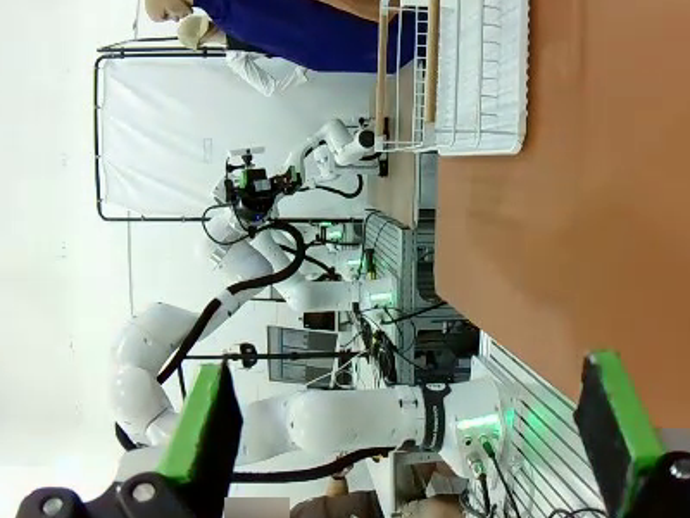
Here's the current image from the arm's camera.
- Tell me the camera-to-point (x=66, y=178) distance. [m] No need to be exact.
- 3.1 meters from the camera.
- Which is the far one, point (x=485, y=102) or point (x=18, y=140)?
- That's point (x=18, y=140).
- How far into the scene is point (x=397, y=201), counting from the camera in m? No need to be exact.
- I'd estimate 2.1 meters.
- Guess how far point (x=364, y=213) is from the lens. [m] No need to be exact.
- Its depth is about 2.7 meters.
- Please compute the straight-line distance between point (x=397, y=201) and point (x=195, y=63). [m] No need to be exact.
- About 1.6 meters apart.
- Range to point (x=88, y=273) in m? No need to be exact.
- Somewhere near 3.2 meters.
